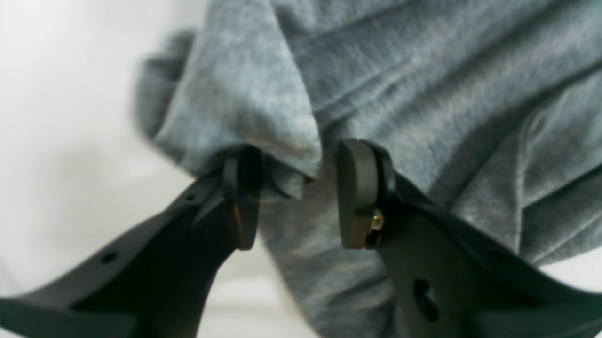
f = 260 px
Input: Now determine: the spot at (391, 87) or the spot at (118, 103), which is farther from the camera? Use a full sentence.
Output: Between the spot at (391, 87) and the spot at (118, 103), the object deeper in the scene is the spot at (118, 103).
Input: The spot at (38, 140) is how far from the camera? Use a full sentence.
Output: As far as I can tell, the spot at (38, 140) is 170 mm from the camera.
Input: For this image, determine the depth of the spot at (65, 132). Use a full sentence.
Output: Relative to the camera, the spot at (65, 132) sits at a depth of 160 mm.
